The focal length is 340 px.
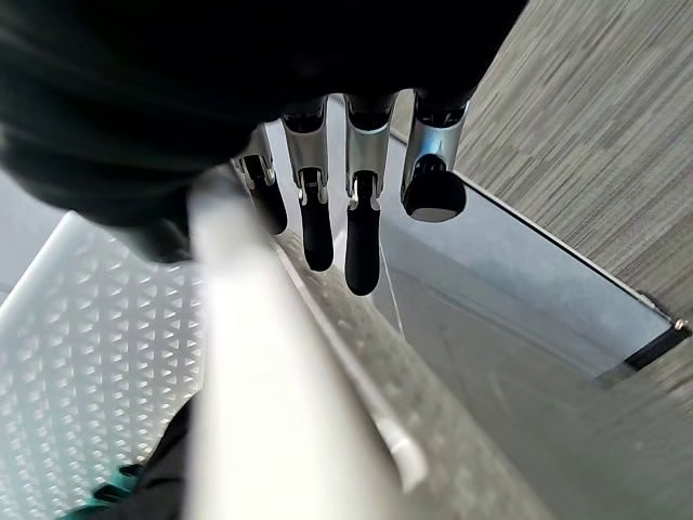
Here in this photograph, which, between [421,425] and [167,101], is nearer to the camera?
[167,101]

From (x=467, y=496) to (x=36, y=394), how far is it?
19.3 cm

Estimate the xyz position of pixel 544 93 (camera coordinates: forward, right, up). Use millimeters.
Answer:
(710, 443, 379)

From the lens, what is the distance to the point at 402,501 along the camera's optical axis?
7.7 cm

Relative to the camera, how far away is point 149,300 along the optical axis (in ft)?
0.452

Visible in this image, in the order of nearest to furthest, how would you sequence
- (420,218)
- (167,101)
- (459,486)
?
(167,101), (420,218), (459,486)

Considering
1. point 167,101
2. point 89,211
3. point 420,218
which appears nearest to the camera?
point 167,101

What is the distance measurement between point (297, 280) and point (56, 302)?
0.354 feet

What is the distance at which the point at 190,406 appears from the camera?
18.8 centimetres

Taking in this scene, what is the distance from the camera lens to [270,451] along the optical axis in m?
0.059

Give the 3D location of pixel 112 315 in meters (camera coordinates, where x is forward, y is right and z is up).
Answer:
(0.139, -0.088, -0.016)

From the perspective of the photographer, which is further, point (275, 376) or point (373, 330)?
point (373, 330)

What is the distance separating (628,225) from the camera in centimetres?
79.1

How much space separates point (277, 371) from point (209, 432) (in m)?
0.037

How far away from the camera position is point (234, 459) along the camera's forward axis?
0.269 feet

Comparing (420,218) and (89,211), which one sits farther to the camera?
(420,218)

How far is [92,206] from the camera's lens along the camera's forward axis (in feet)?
0.240

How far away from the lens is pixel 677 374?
2.505 ft

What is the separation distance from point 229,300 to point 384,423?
0.066m

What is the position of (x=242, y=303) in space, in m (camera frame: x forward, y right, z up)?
(0.070, -0.018, -0.006)

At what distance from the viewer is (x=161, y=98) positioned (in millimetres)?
47

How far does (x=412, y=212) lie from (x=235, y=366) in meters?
0.073

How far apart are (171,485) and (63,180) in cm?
14.6
